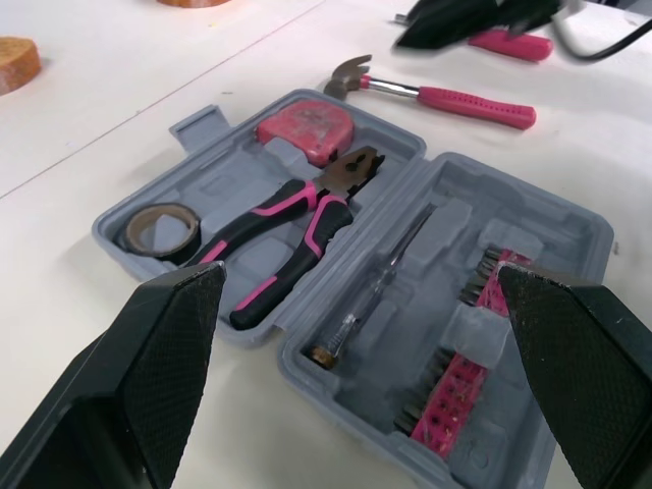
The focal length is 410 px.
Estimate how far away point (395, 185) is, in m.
0.261
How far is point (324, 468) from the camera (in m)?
0.168
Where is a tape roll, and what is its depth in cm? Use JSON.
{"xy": [146, 218], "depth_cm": 24.0}
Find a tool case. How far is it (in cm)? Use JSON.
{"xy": [485, 208], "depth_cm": 26.2}
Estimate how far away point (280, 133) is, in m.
0.287
